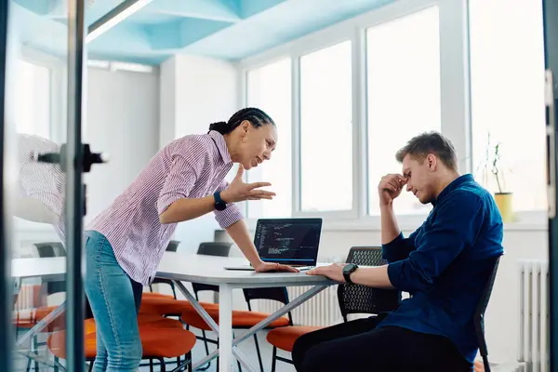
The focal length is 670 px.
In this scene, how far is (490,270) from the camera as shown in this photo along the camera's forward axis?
6.95ft

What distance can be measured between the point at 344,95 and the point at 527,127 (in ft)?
6.14

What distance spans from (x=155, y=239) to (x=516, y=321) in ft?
8.50

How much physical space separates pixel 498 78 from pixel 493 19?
1.34ft

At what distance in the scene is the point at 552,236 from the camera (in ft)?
4.99

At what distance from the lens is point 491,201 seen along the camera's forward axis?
218 centimetres

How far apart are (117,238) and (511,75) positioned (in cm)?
316

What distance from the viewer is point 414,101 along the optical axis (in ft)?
16.7

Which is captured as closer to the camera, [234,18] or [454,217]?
[454,217]

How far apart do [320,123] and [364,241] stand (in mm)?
1377

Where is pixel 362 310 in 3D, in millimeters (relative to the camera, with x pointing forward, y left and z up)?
(3020, -377, -563)

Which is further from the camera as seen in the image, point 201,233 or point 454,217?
point 201,233

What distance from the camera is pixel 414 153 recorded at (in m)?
2.33

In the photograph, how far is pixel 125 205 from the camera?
2207 millimetres

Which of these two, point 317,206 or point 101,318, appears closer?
point 101,318

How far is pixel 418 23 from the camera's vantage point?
5.09 metres

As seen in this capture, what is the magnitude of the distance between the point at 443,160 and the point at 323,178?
374cm

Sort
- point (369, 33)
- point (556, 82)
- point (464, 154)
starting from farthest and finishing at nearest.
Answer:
1. point (369, 33)
2. point (464, 154)
3. point (556, 82)

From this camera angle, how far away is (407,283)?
2125 mm

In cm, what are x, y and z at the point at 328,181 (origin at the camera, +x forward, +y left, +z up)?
(596, -44, 4)

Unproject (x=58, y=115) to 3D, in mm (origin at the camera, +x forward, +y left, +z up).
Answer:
(1269, 421, 134)

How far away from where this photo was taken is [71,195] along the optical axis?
122 centimetres

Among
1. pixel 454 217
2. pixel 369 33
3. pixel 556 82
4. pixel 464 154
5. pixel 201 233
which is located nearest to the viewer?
pixel 556 82
